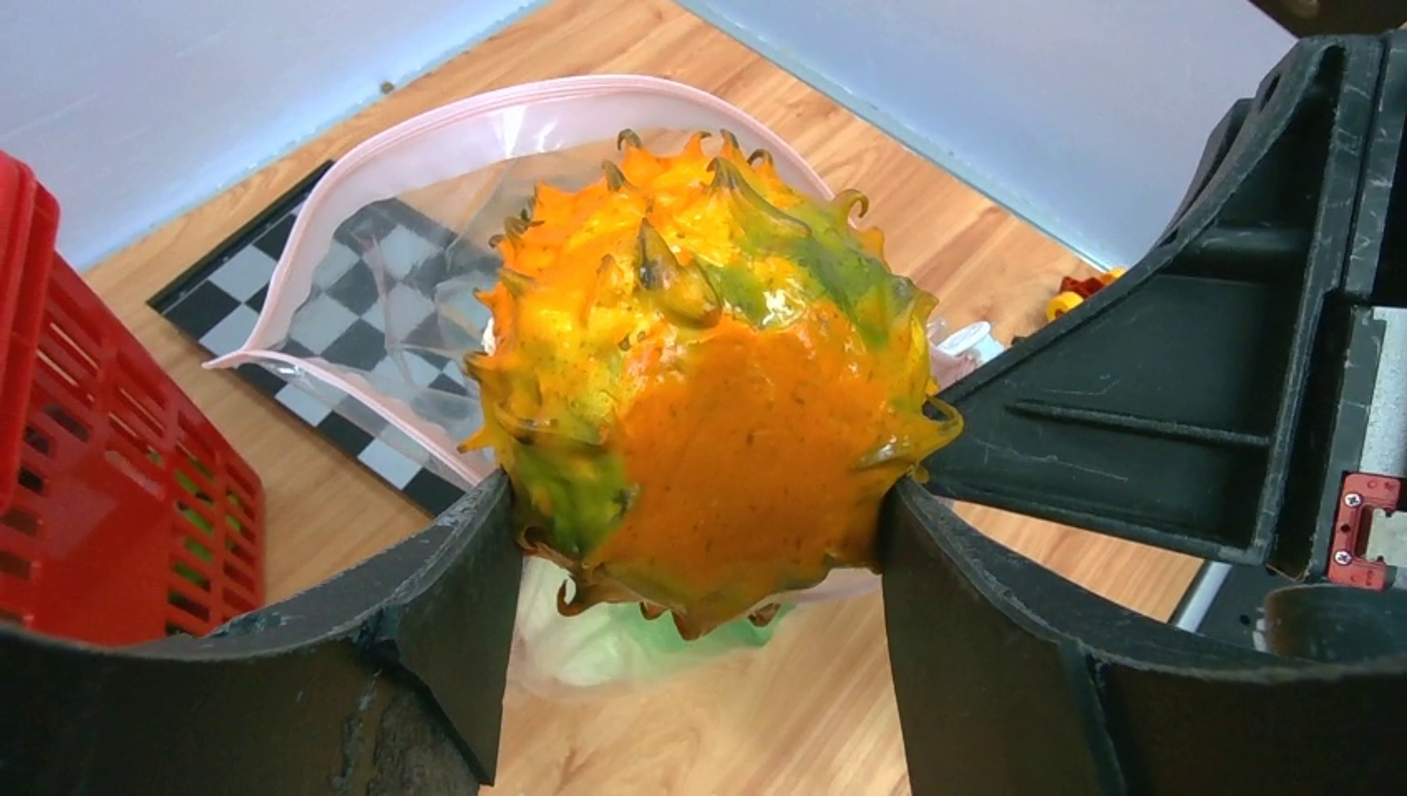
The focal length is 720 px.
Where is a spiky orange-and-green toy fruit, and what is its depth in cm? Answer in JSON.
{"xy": [705, 385], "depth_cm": 11.0}
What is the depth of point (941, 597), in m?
0.108
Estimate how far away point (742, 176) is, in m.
0.122
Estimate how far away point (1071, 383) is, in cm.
15.6
